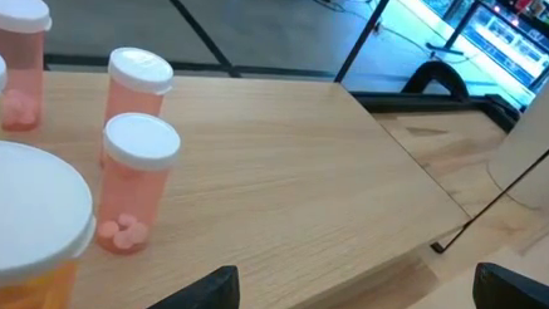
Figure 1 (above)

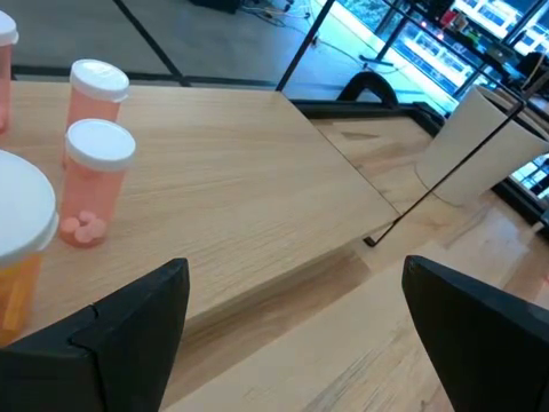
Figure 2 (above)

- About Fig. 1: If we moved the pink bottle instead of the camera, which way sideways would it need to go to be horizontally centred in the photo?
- right
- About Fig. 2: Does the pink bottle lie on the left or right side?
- left
